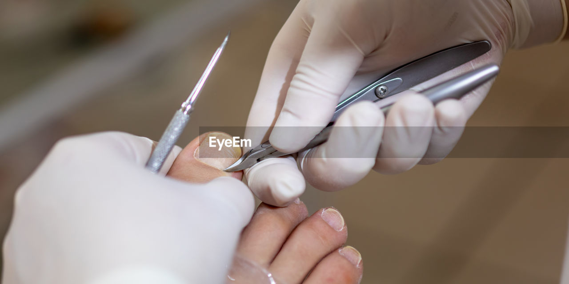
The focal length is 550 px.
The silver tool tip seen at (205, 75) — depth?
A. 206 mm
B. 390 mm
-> A
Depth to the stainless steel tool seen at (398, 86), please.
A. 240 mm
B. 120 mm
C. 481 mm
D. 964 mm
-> A
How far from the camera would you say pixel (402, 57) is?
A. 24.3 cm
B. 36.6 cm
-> A
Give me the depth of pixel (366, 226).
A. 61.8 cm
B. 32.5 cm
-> B
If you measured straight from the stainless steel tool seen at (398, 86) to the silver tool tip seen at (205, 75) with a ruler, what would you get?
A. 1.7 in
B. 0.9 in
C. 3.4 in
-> C
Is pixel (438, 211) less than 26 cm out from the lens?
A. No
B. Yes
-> A
